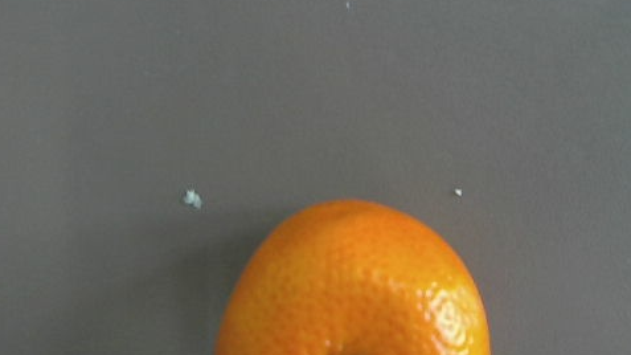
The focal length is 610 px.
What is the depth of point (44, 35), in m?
0.21
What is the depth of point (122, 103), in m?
0.20
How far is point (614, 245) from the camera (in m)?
0.19
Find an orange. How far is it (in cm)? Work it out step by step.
Position in the image: (353, 343)
Endpoints: (222, 323), (486, 323)
Apparent size = 486 − 222 = 264 px
Actual size ≈ 6.5 cm
Distance = focal length × actual size ÷ apparent size = 610 × 6.5 ÷ 264 = 15.0 cm
